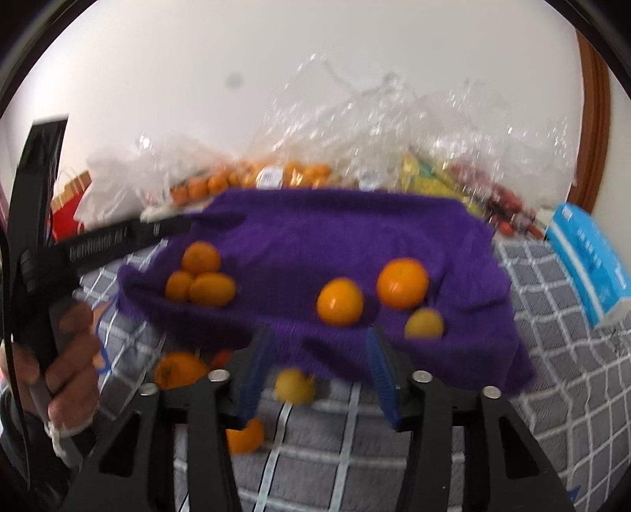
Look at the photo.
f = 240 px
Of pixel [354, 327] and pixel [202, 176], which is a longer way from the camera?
pixel [202, 176]
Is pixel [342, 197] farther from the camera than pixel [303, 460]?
yes
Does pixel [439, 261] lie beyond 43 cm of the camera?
no
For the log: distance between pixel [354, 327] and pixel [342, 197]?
17.6 cm
